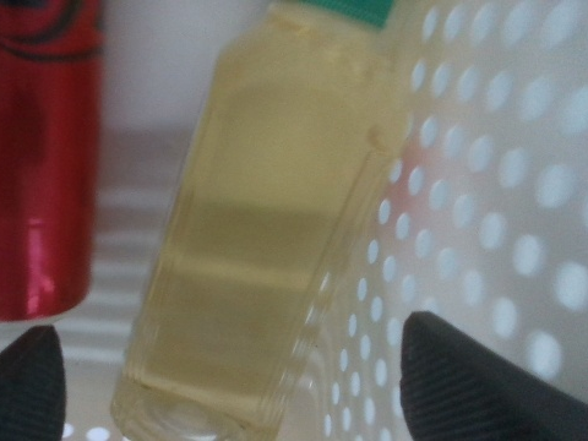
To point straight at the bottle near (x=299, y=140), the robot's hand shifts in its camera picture up.
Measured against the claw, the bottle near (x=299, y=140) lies right.
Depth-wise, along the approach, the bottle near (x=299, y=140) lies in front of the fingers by eleven centimetres.
